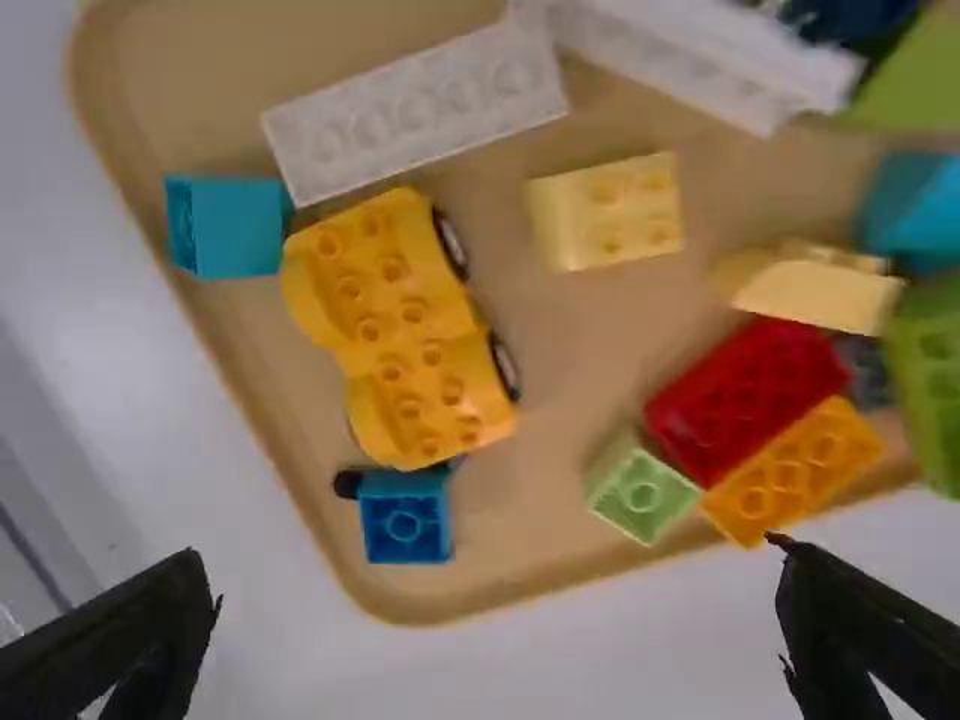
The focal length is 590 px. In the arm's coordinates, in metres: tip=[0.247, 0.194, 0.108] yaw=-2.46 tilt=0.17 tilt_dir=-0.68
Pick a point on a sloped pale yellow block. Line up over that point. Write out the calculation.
Sloped pale yellow block: pixel (812, 291)
Spot straight below the gripper: (506, 367)
Gap right in the image ≈ 0.096 m
Gap up in the image ≈ 0.029 m
Image right, in the arm's axes = (cos(yaw), sin(yaw)) = (cos(-2.46), sin(-2.46)) = (-0.777, -0.630)
Image up, in the arm's axes = (-sin(yaw), cos(yaw)) = (0.630, -0.777)
Move = gap right × image right + gap up × image up = 0.096 × (-0.777, -0.630) + 0.029 × (0.630, -0.777) = (-0.056, -0.083) m
Target = tip + move = (0.247, 0.194) + (-0.056, -0.083) = (0.191, 0.111) m
Length of the move = √((-0.056)² + (-0.083)²) = 0.100 m
Already lined up (within 0.02 m)? 0.100 ≥ 0.02, so no
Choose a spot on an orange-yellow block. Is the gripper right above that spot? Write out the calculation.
Orange-yellow block: pixel (794, 471)
Spot straight below the gripper: (506, 367)
Gap right in the image ≈ 0.105 m
Gap up in the image ≈ -0.039 m
Image right, in the arm's axes = (cos(yaw), sin(yaw)) = (cos(-2.46), sin(-2.46)) = (-0.777, -0.630)
Image up, in the arm's axes = (-sin(yaw), cos(yaw)) = (0.630, -0.777)
Move = gap right × image right + gap up × image up = 0.105 × (-0.777, -0.630) + (-0.039) × (0.630, -0.777) = (-0.106, -0.036) m
Target = tip + move = (0.247, 0.194) + (-0.106, -0.036) = (0.141, 0.158) m
Length of the move = √((-0.106)² + (-0.036)²) = 0.112 m
Lined up (within 0.02 m)? 0.112 ≥ 0.02, so no
